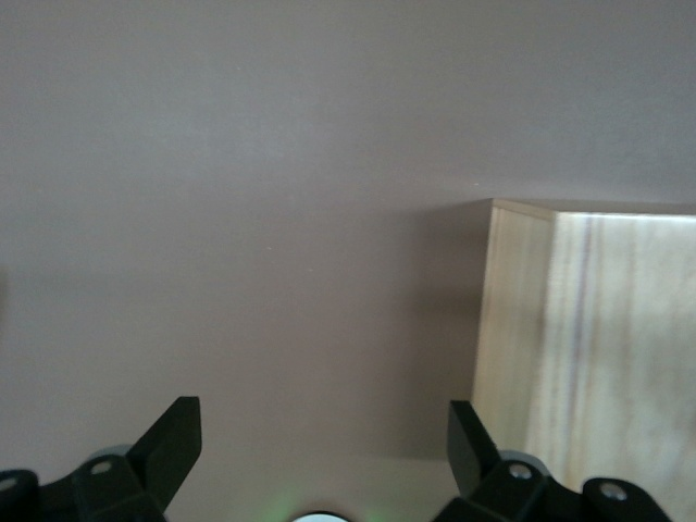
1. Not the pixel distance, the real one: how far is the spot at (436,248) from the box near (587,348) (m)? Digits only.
0.247
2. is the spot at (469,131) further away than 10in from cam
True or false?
true
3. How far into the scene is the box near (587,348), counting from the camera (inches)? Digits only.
15.3
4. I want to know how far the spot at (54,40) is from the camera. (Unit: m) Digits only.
0.563
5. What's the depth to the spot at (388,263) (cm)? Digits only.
59.9
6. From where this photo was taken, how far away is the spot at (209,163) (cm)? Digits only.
58.5
